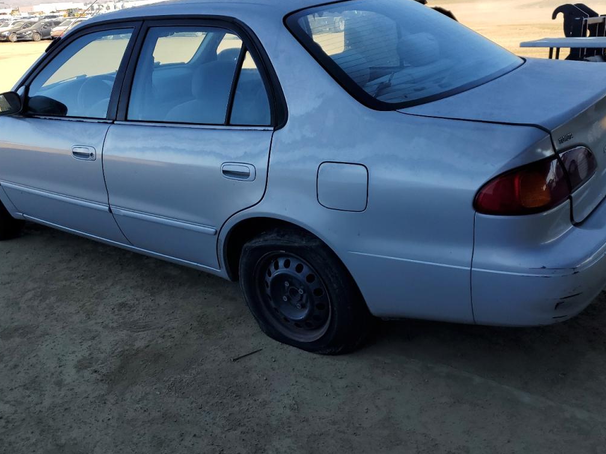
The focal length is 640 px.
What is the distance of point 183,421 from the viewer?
273 cm

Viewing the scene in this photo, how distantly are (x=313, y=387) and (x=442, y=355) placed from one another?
2.11ft

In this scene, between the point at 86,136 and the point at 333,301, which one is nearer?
the point at 333,301

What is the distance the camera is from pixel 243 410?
2778 millimetres

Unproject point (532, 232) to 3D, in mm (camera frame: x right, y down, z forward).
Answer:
(812, 20, 2286)

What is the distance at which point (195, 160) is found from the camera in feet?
10.0

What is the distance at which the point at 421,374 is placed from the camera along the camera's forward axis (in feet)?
9.57

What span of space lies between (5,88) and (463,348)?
576 inches

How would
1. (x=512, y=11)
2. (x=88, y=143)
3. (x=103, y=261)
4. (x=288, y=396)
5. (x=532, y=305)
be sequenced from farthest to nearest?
(x=512, y=11)
(x=103, y=261)
(x=88, y=143)
(x=288, y=396)
(x=532, y=305)

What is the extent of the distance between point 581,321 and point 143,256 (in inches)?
109

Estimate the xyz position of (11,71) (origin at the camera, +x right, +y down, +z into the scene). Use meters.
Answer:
(-8.93, -4.77, 19.35)

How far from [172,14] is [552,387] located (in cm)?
256

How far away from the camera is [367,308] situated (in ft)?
9.59

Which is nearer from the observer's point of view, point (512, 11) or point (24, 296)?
point (24, 296)

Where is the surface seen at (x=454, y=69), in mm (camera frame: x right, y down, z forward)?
(696, -727, 2951)

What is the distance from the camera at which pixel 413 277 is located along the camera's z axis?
2537 millimetres

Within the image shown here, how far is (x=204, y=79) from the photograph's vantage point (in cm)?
319

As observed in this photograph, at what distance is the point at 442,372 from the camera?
2.92 metres

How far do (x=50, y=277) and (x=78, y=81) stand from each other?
51.8 inches

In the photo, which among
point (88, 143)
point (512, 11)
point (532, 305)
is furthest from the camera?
point (512, 11)

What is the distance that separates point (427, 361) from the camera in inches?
119

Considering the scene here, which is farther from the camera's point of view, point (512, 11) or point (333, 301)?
point (512, 11)

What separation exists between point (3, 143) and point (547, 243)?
11.3 ft
